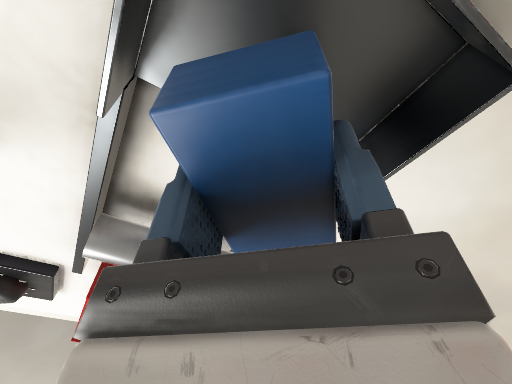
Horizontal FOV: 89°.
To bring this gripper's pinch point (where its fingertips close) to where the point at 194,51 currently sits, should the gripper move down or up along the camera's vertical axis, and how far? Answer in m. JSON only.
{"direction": "up", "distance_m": 0.070}

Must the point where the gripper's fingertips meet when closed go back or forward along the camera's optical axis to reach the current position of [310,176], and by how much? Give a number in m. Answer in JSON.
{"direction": "back", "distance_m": 0.034}

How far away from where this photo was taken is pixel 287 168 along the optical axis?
9.3 centimetres

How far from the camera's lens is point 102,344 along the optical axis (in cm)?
6.2

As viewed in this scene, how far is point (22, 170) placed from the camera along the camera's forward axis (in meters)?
0.243

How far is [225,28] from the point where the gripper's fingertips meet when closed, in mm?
82

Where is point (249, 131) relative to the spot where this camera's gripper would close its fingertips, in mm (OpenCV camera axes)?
(-9, -5, -48)

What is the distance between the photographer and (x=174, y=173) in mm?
243

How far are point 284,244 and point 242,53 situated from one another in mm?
88

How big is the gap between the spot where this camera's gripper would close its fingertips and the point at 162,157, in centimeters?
13.3

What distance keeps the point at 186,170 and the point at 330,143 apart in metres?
0.052

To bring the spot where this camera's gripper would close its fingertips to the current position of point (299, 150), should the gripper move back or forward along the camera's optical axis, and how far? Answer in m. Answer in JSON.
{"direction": "back", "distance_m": 0.043}

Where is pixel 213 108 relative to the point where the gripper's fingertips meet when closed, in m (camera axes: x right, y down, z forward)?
(-0.019, -0.011, -0.054)

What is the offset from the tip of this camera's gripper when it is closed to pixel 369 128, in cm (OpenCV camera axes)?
(7.7, -3.3, 6.1)

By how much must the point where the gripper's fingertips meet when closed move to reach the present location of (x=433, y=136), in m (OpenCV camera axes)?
(0.093, -0.017, 0.015)

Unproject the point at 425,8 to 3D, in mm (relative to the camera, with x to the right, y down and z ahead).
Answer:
(89, -96, 136)

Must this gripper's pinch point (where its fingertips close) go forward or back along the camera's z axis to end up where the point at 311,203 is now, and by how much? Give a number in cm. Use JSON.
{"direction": "back", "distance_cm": 2.3}

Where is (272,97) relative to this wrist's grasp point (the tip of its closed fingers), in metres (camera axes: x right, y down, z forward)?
(-0.002, -0.013, -0.057)

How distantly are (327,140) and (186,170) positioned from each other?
5.1cm

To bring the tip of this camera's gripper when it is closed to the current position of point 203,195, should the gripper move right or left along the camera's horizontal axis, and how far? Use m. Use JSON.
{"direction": "left", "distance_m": 0.028}
